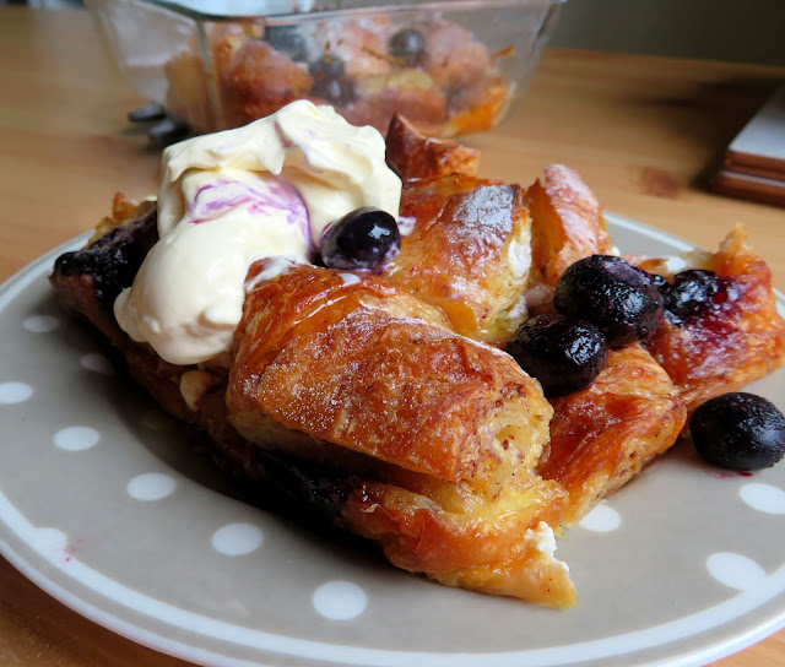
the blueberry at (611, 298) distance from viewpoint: 17.9 centimeters
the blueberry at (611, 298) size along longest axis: 1.6 centimeters
